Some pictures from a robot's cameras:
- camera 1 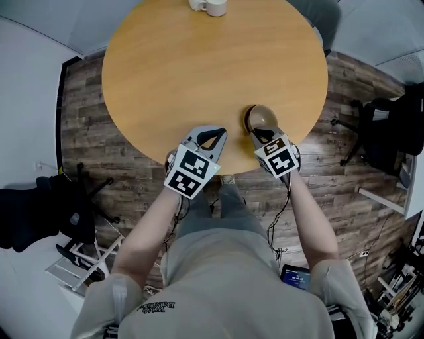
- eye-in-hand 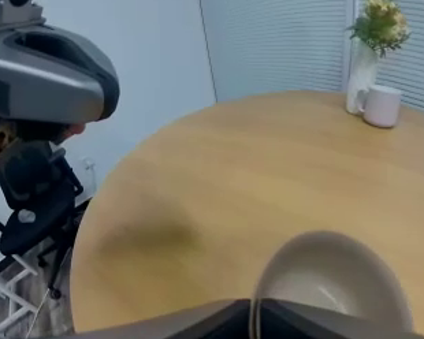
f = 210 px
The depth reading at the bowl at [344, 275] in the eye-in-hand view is 12 cm.
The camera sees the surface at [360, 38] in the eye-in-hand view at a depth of 39 cm.
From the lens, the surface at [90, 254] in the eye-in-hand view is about 26 cm away.
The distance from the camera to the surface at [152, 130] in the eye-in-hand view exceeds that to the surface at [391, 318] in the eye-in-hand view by 163 cm.
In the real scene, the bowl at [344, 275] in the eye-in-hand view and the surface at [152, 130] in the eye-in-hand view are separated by 175 cm, point to point.
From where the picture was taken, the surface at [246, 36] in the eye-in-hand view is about 116 cm away.
